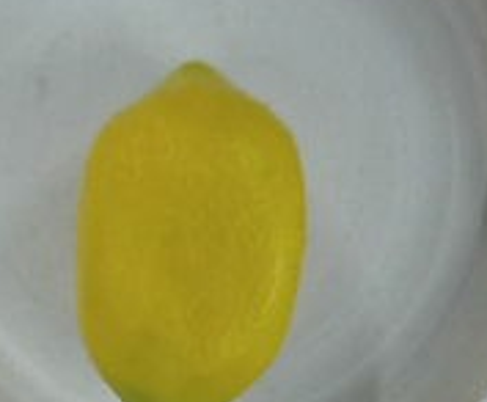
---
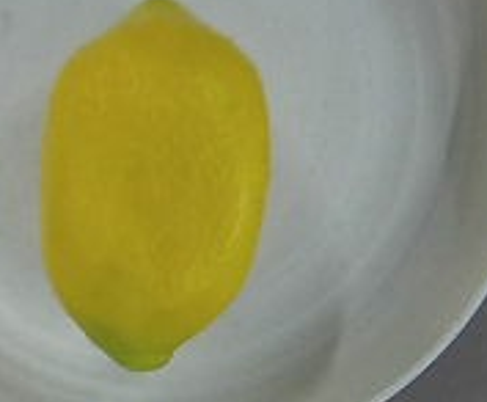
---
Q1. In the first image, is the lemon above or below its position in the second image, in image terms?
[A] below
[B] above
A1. [A]

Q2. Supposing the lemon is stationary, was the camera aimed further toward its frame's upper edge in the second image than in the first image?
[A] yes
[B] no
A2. [B]

